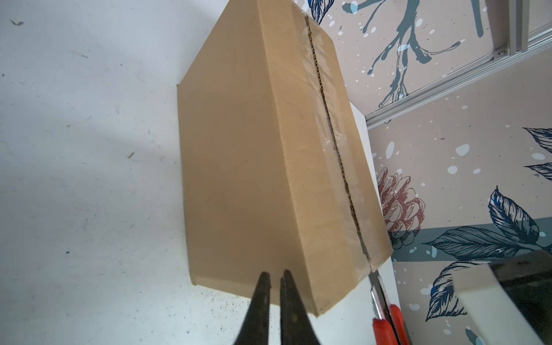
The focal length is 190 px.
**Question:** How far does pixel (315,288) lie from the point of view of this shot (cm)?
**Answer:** 9.3

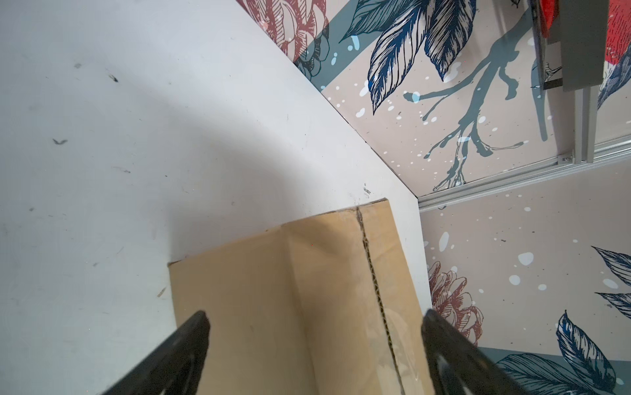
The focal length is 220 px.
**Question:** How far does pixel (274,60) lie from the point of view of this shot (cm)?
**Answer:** 40.4

